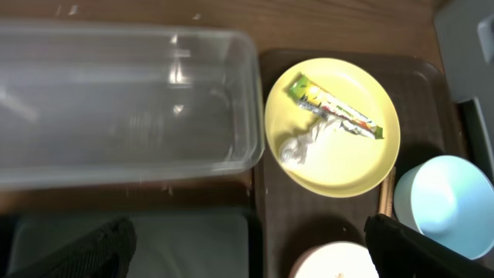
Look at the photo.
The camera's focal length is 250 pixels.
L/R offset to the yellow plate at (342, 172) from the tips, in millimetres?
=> right by 123
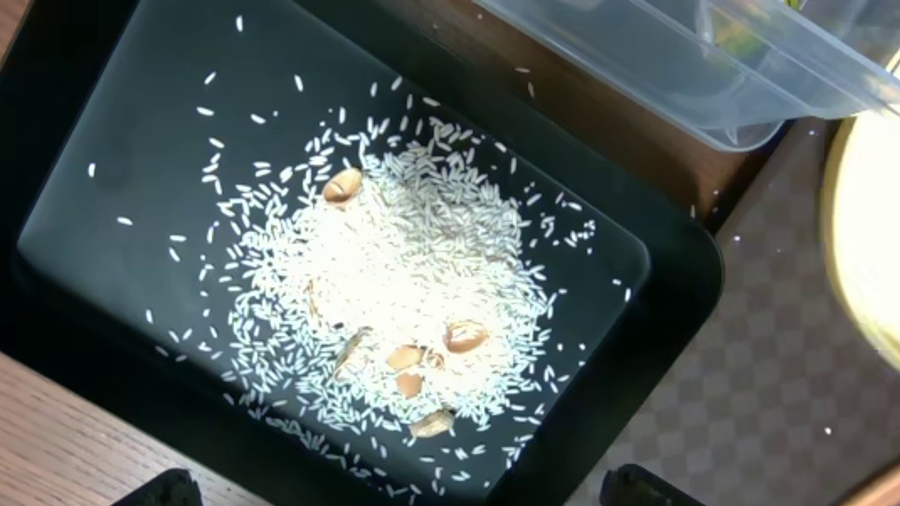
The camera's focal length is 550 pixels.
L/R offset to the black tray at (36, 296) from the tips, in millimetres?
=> left by 162
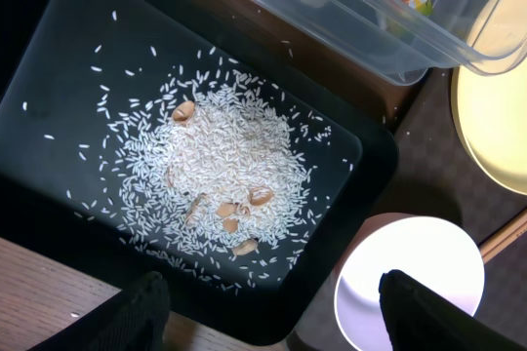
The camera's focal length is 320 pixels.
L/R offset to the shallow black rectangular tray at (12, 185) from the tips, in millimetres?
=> left by 189
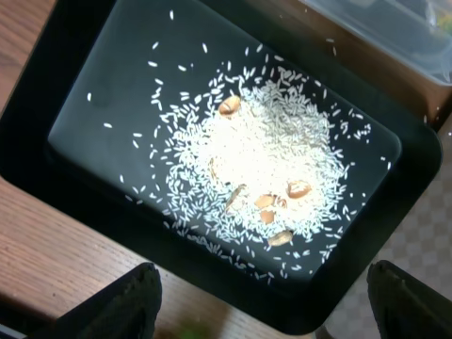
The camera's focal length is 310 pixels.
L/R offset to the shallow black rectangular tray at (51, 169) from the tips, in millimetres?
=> left by 167
